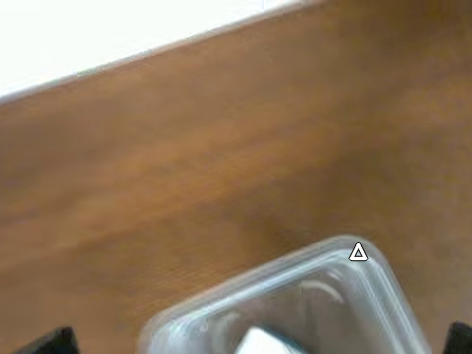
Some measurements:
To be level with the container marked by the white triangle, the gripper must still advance 9.5 centimeters.
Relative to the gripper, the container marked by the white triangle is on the right.
